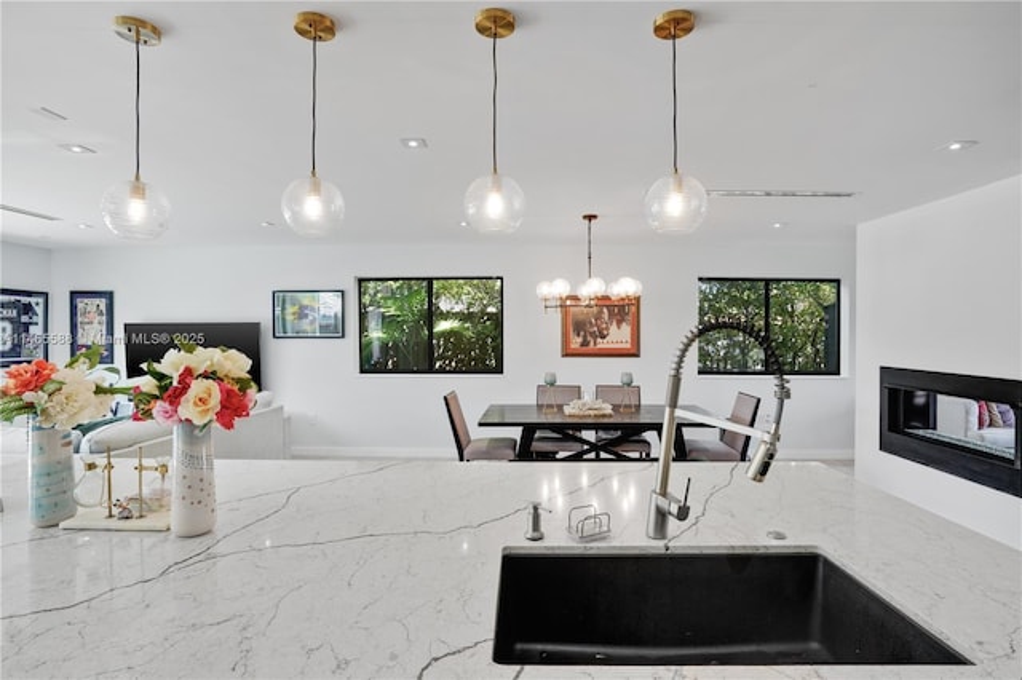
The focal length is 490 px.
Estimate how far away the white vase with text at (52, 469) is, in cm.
124.8
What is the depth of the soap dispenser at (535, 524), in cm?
120.0
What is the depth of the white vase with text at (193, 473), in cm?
118.2
